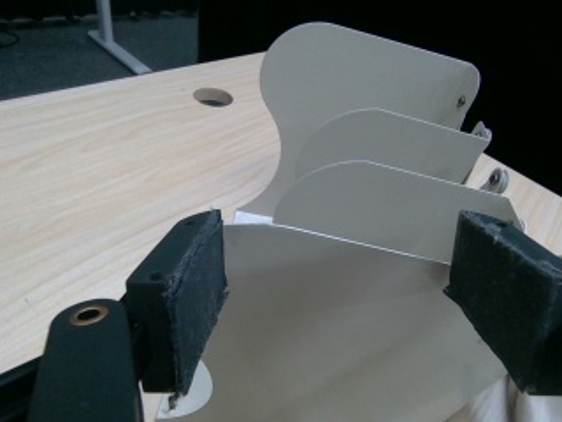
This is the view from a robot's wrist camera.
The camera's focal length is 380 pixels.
1. Camera-to-pixel x=115, y=118 range? [centimeters]
41.9
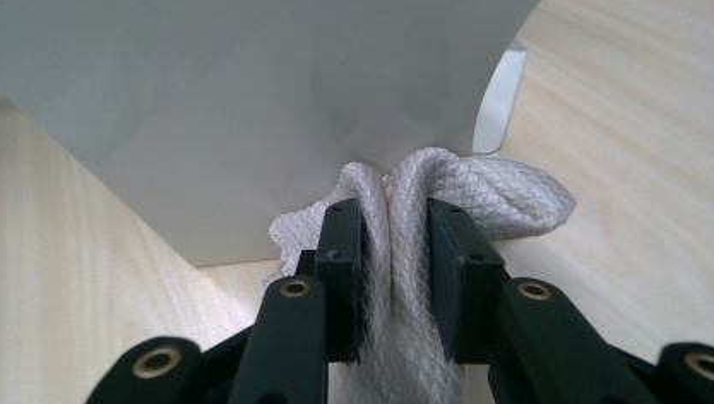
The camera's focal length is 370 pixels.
2. Camera-to-pixel x=612, y=211 range? [centimeters]
14.9
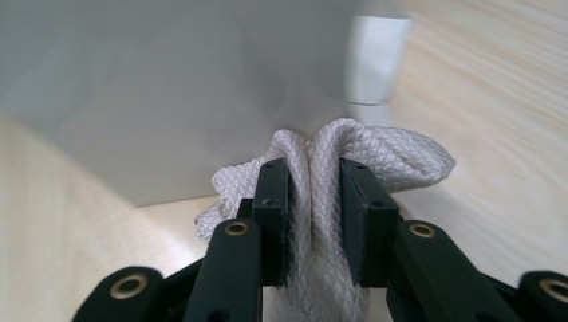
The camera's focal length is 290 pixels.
3. Camera-to-pixel x=378, y=223 range? [centimeters]
6.9
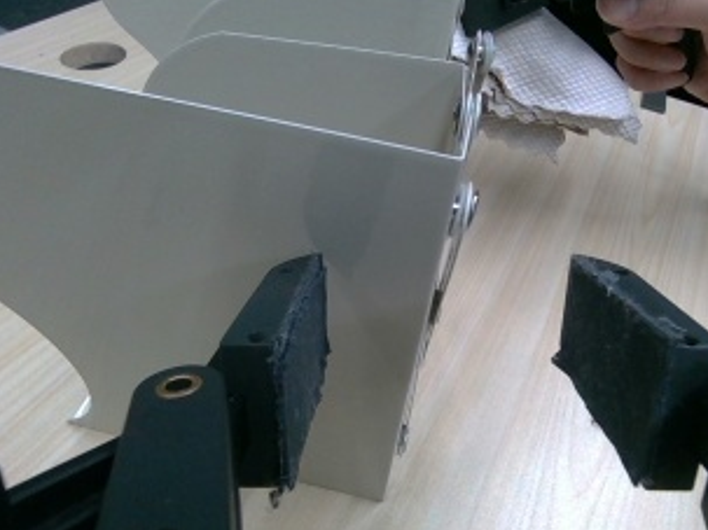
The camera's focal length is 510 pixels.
4. Camera-to-pixel x=176, y=192 range? [centimeters]
12.7
